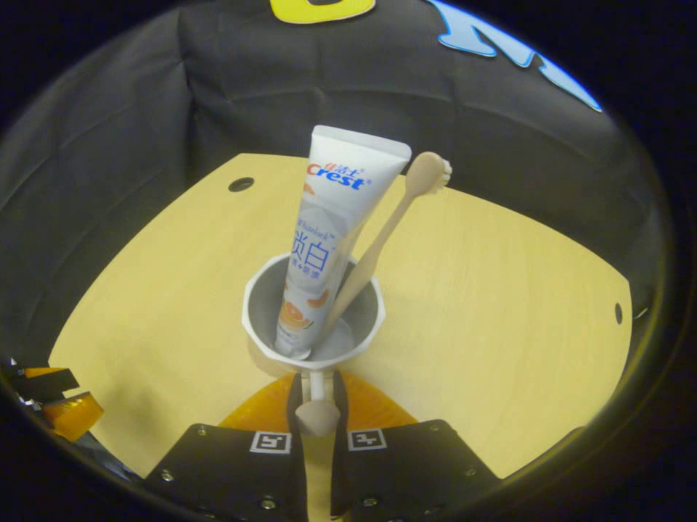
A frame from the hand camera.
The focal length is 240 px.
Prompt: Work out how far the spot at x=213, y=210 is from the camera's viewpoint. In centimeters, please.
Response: Roughly 35cm.

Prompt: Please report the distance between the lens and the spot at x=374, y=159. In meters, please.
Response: That's 0.09m.

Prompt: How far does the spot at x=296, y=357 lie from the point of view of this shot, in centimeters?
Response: About 14cm.

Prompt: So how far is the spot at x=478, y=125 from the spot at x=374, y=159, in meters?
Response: ~0.39m

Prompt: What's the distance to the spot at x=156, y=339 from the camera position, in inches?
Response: Maybe 8in.

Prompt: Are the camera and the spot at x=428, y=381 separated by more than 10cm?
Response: Yes

